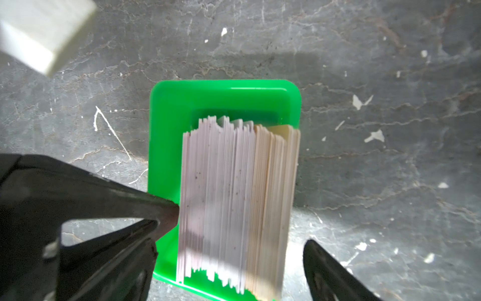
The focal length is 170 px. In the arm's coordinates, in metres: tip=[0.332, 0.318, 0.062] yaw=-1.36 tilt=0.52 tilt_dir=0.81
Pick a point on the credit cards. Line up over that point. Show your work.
Credit cards: pixel (234, 203)
Spot straight below the gripper: (228, 247)
Gap right in the picture ≈ 0.004 m
Gap up in the picture ≈ 0.024 m
Picture right, in the arm's axes = (cos(yaw), sin(yaw)) = (cos(-1.36), sin(-1.36)) = (0.209, -0.978)
Picture up, in the arm's axes = (-sin(yaw), cos(yaw)) = (0.978, 0.209)
Move = gap right × picture right + gap up × picture up = 0.004 × (0.209, -0.978) + 0.024 × (0.978, 0.209) = (0.024, 0.001) m
Target = tip + move = (0.332, 0.318) + (0.024, 0.001) = (0.356, 0.319) m
Distance to move = √(0.024² + 0.001²) = 0.024 m
Lined up before the move (within 0.02 m)? 0.024 ≥ 0.02, so no
